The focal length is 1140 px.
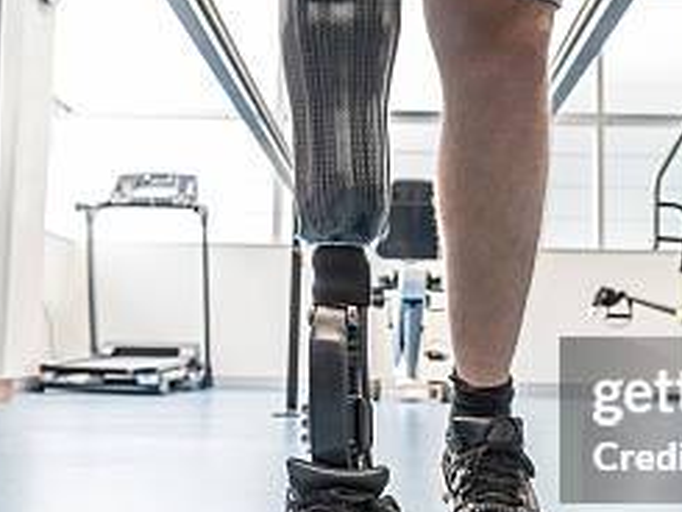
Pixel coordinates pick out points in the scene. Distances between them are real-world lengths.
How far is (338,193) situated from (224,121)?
248 inches

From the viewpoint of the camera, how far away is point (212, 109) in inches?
274

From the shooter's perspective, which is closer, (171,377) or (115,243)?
(171,377)

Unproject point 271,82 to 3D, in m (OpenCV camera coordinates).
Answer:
(-0.43, -1.09, 7.13)

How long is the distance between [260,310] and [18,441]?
13.9 feet

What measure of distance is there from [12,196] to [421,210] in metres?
2.01

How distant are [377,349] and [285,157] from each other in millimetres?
4548

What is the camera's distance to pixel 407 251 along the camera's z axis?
4.33 meters

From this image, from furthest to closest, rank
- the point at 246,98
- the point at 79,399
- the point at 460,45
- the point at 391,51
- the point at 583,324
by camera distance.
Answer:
1. the point at 583,324
2. the point at 79,399
3. the point at 246,98
4. the point at 460,45
5. the point at 391,51

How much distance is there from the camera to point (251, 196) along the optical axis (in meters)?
7.03

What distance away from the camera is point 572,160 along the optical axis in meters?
7.05

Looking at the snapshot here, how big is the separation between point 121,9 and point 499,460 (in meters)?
6.51

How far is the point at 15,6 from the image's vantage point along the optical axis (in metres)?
5.09

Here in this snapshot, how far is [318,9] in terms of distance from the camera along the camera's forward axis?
80cm

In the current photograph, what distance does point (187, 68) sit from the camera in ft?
22.6

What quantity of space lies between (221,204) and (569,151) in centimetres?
219

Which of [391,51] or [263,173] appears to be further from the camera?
[263,173]

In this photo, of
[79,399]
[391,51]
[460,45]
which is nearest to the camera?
[391,51]

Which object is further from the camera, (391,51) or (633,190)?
(633,190)

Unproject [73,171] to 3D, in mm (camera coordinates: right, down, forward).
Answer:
(-1622, -522, 7026)

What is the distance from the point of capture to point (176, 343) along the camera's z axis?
6732 mm

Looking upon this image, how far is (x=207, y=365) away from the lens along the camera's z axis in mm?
6125

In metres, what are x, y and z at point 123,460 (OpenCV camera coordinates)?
(-0.38, 0.36, 2.04)
